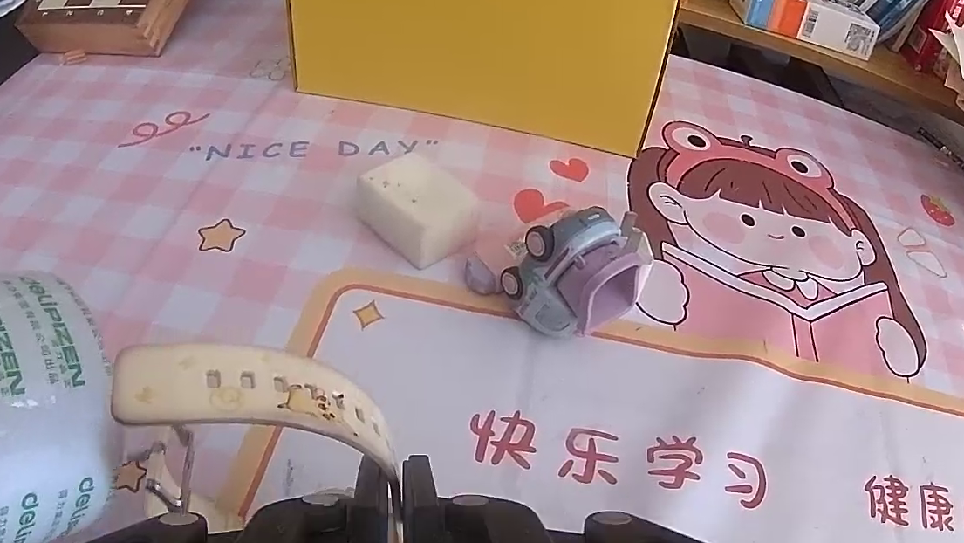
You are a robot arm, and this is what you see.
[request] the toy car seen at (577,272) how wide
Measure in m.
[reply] Around 0.051 m across.
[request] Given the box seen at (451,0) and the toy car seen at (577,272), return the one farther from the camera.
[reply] That's the box.
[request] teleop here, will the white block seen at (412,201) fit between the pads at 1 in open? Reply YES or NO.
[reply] NO
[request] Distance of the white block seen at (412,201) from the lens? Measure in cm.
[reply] About 31.8 cm from the camera.
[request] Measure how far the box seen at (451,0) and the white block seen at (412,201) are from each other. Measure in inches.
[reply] Around 5.3 in.
